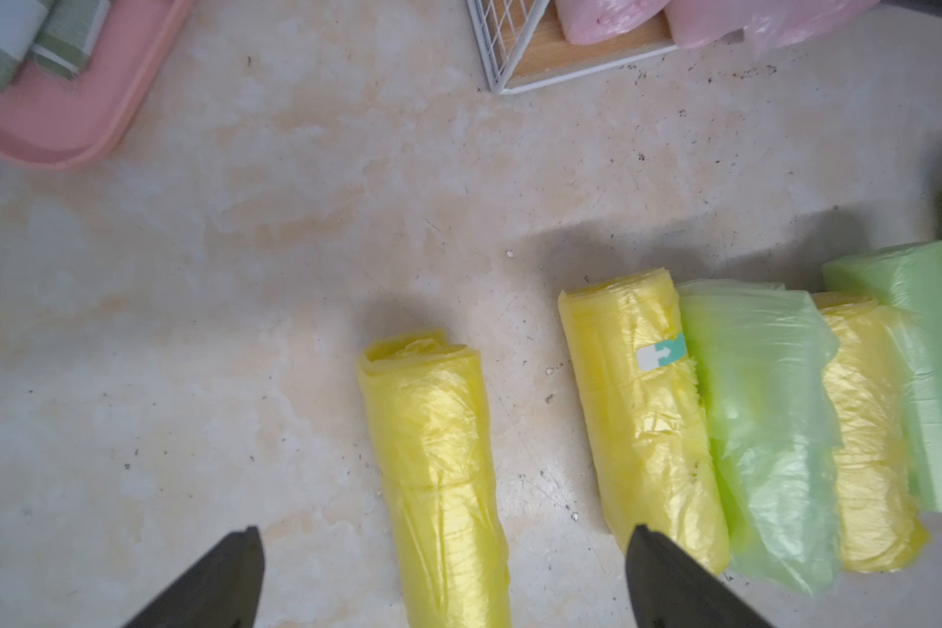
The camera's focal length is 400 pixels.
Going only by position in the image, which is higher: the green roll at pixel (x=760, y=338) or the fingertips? The green roll at pixel (x=760, y=338).
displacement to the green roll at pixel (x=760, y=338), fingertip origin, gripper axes 13.6 centimeters to the right, 0.5 centimeters up, 8.4 centimeters forward.
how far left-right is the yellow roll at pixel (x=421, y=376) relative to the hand 0.5 centimeters to the left.
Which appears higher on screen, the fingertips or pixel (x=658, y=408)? Pixel (x=658, y=408).
